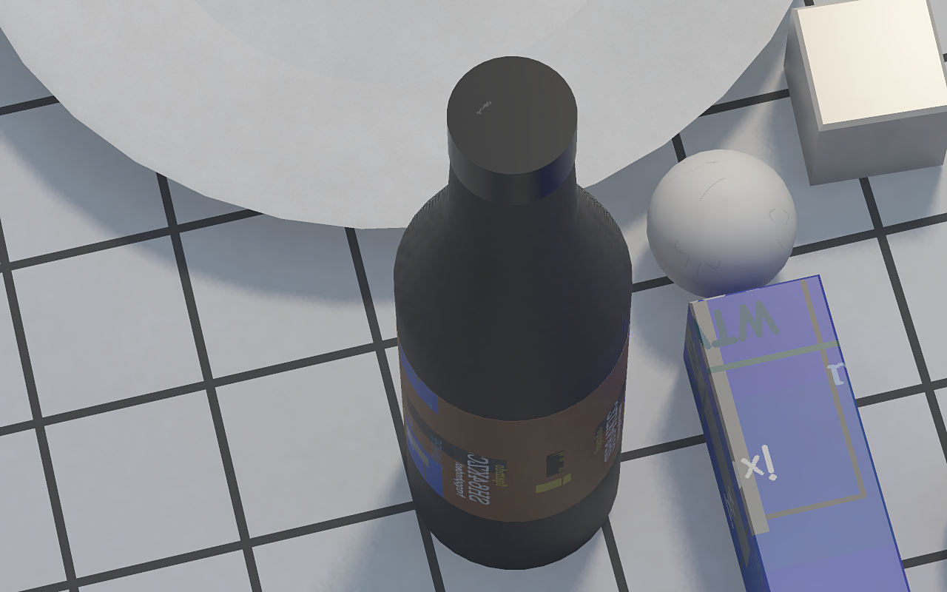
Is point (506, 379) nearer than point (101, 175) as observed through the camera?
Yes

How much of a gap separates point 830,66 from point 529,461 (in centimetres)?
16.9

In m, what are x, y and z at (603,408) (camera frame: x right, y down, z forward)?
(0.034, 0.029, 1.001)

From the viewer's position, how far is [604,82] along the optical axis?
1130mm

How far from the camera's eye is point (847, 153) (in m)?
1.112

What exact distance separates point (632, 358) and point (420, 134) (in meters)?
0.091

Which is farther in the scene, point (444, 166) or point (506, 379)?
point (444, 166)

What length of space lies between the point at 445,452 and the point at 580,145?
136mm

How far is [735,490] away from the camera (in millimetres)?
1058

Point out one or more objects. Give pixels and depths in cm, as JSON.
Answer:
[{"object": "ball", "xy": [721, 223], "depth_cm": 108.1}, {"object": "bottle", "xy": [513, 329], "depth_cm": 94.2}]

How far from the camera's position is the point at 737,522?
1.068 m

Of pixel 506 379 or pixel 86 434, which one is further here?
pixel 86 434

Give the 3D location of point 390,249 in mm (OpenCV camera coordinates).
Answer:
(-24, -13, 1124)

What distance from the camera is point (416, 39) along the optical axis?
3.759 feet

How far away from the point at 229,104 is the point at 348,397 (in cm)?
9.5

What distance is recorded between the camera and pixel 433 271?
3.097 feet

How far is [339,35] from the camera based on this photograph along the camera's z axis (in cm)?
114.7

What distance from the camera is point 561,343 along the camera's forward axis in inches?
37.40
